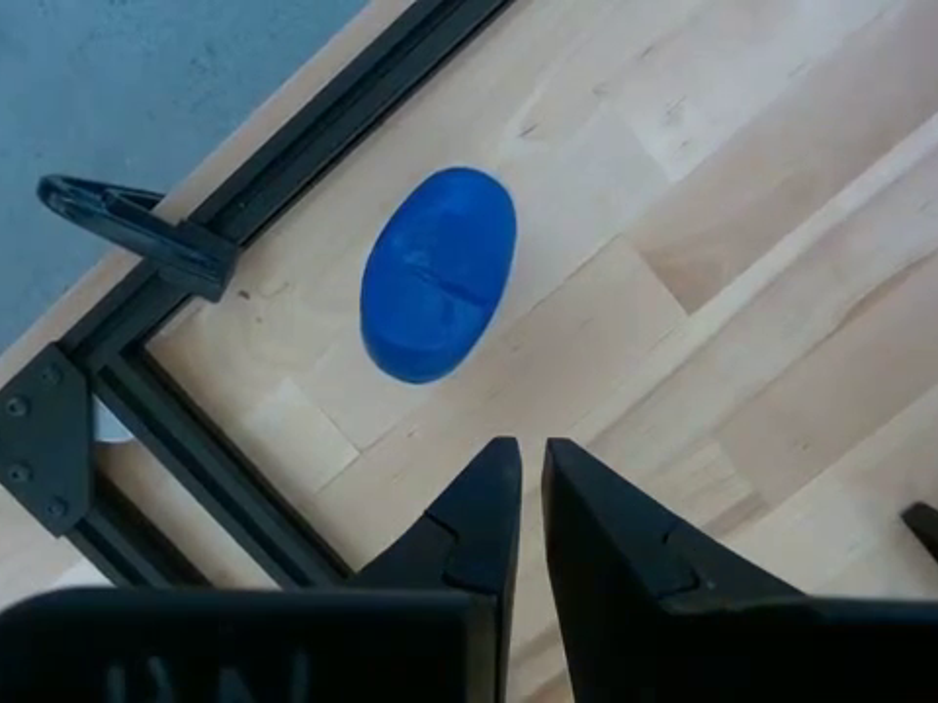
What's the remaining forward stroke to the blue bottle located at column 438, row 272 in inches? Number only.
3.2

need to line up on the blue bottle located at column 438, row 272, how much each way
Measure in inches. Number only. Count right and down as positive.
-0.8, -0.7

